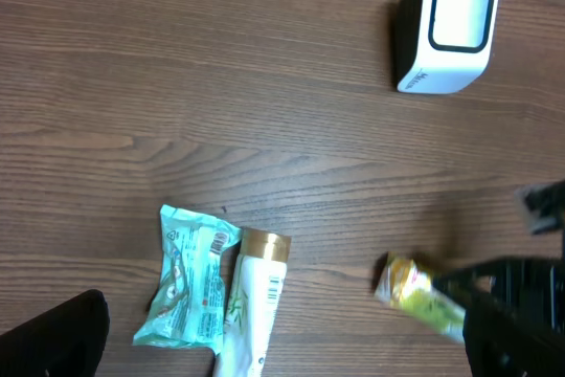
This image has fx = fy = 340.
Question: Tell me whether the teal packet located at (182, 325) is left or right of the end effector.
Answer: left

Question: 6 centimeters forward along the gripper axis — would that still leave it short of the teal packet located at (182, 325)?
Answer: Yep.

